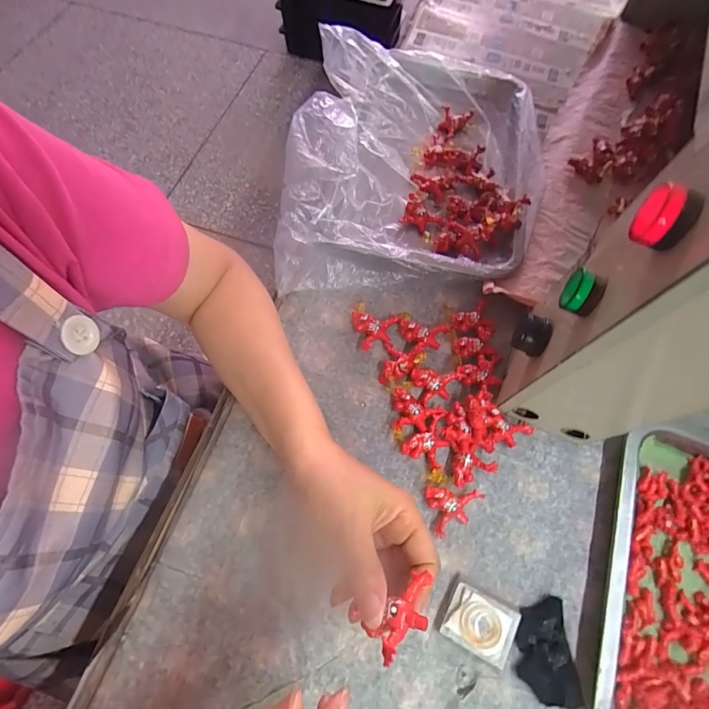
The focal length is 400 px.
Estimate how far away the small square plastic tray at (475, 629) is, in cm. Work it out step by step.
Edge pixels: (446, 605), (513, 642)
Physical size ≈ 5.6 cm
Size in pixels = √((513 − 446)² + (642 − 605)²) = 77 px
Distance from the camera = focal length × physical size / size in pixels = 400 × 5.6 / 77 = 29.1 cm
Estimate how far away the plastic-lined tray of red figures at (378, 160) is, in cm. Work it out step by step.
Edge pixels: (284, 164), (542, 162)
Physical size ≈ 29.3 cm
Size in pixels = √((542 − 284)² + (164 − 162)²) = 258 px
Distance from the camera = focal length × physical size / size in pixels = 400 × 29.3 / 258 = 45.4 cm
